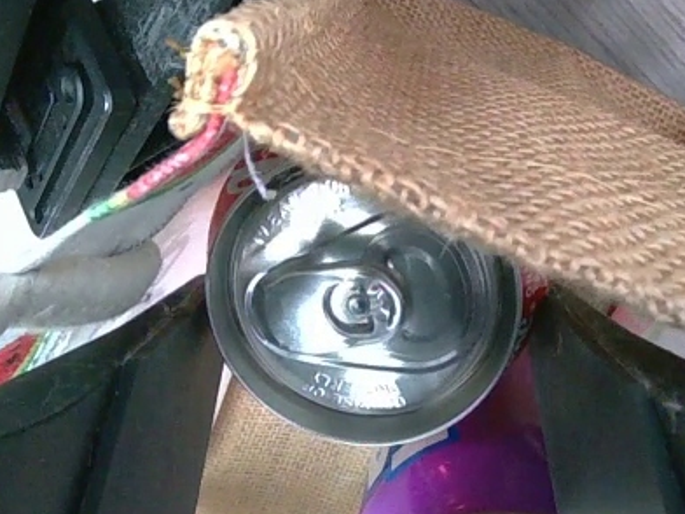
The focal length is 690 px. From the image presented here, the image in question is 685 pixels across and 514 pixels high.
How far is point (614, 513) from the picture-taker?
0.301 feet

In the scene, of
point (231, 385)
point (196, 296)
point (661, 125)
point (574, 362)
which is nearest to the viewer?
point (574, 362)

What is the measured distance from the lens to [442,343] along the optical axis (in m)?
0.121

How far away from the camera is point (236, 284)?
0.123 m

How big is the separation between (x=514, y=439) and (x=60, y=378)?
0.288 ft

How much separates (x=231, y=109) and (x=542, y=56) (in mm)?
143

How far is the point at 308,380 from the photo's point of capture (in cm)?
12.5

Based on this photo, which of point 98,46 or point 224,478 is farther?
point 224,478

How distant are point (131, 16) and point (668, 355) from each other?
0.320ft

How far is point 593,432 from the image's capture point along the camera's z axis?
101 millimetres

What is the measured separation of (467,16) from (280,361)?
0.120m

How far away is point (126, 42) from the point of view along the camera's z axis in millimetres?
112

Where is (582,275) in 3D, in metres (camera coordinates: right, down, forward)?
(0.028, 0.002, 0.079)

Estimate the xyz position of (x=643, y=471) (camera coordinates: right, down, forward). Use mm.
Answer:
(36, 25, 80)

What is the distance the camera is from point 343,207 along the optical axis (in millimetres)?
119

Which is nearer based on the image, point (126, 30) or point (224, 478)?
point (126, 30)

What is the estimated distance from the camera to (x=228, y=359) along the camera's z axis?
0.408ft

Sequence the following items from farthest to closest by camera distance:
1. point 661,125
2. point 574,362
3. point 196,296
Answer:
point 661,125
point 196,296
point 574,362

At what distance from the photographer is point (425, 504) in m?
0.138

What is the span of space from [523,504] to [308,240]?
65 millimetres

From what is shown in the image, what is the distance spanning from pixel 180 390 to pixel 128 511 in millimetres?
24

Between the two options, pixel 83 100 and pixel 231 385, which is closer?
pixel 83 100

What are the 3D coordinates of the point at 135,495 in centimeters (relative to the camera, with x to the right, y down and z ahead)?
(-2.9, 3.3, 9.9)
